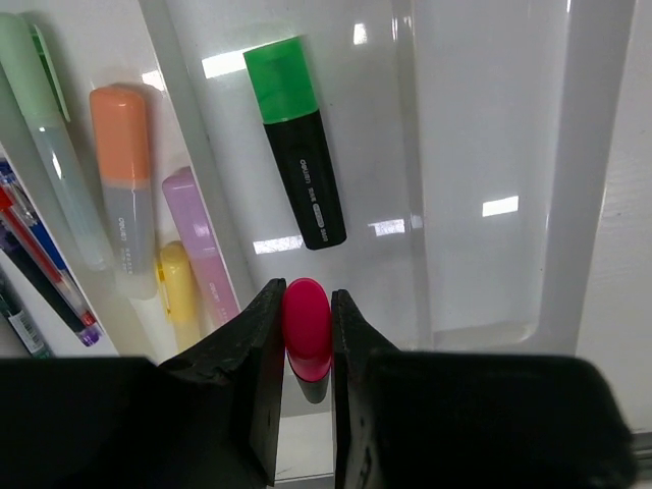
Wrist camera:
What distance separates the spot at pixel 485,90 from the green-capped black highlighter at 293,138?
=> 0.098 meters
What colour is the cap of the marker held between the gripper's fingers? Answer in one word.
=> Pink
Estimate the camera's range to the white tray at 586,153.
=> 0.214 meters
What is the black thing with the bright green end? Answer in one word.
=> Highlighter
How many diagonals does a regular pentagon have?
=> A regular pentagon has five diagonals.
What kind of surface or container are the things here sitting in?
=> They are in shiny white trays with raised edges.
